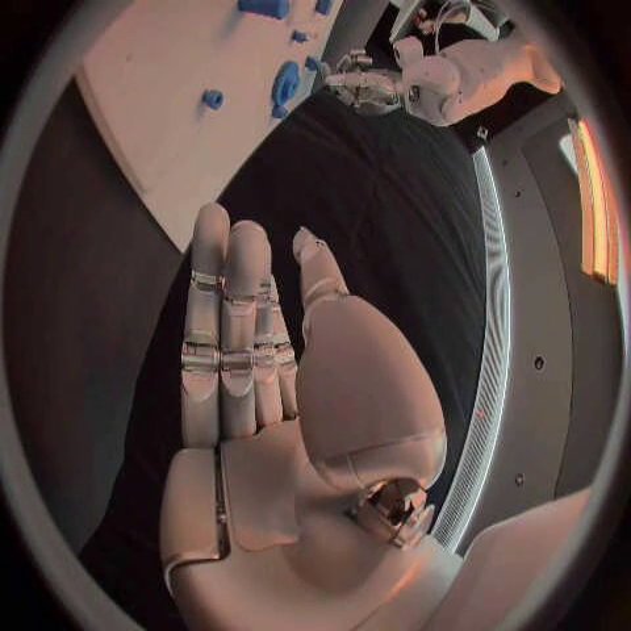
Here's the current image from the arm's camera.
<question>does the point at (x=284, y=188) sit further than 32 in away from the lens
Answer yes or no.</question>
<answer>no</answer>
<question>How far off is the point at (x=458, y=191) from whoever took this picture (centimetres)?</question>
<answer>105.0 cm</answer>
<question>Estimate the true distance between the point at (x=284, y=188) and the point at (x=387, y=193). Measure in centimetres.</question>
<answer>51.2 cm</answer>
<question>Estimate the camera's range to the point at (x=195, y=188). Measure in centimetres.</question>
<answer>16.6 cm</answer>
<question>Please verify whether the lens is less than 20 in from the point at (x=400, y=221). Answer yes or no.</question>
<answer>no</answer>
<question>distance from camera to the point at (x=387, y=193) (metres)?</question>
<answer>0.750 m</answer>
